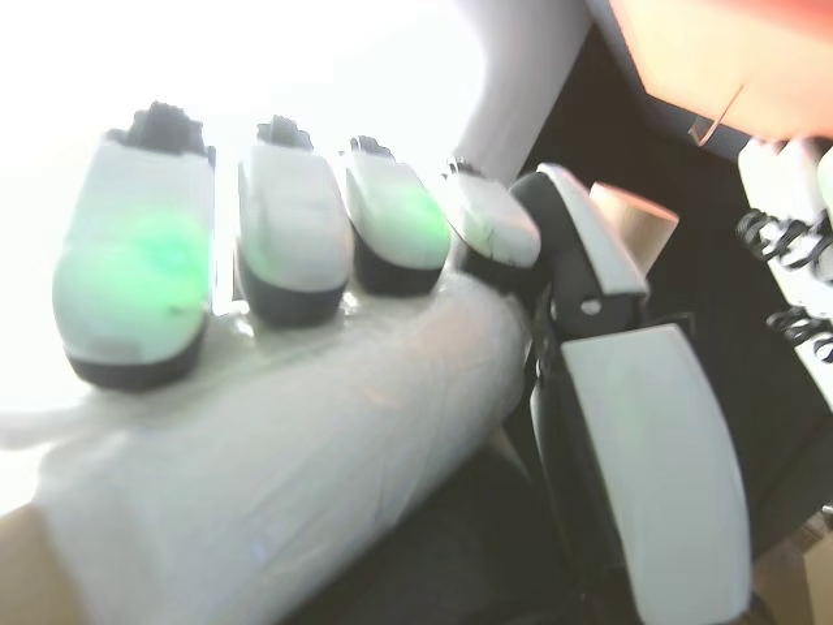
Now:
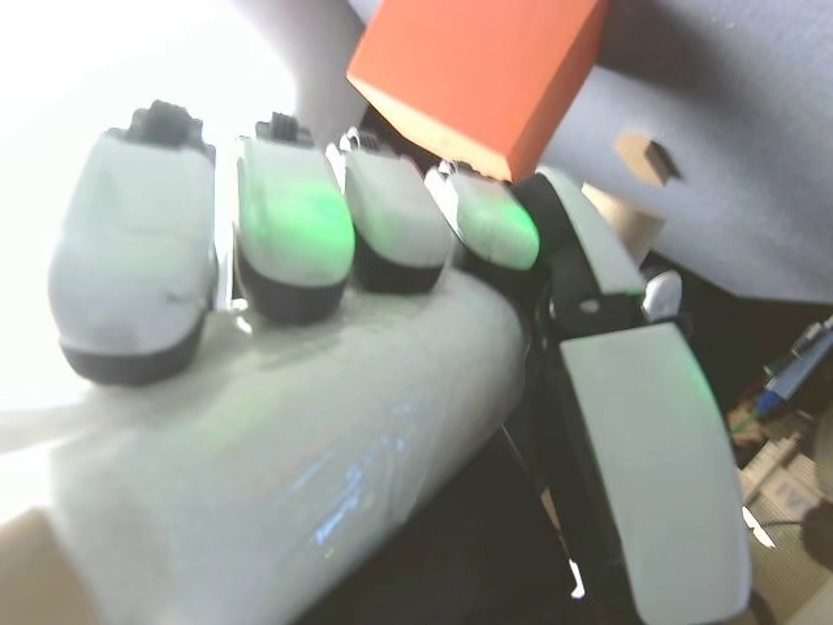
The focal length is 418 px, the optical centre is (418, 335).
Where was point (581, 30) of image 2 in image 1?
out of view
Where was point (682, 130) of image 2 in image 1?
out of view
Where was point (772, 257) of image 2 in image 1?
out of view
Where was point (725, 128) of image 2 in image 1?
out of view
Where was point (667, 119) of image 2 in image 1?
out of view
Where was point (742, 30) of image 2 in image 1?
out of view
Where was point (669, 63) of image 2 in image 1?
out of view
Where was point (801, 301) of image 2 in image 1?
out of view
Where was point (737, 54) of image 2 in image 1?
out of view
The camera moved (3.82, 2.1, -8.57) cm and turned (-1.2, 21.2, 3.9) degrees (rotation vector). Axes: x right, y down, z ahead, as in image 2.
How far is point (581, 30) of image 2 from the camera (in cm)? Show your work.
In image 1: out of view, so can't triangulate
Depth ≈ 18.7 cm
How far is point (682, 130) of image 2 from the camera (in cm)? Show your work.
In image 1: out of view, so can't triangulate
Depth ≈ 28.2 cm
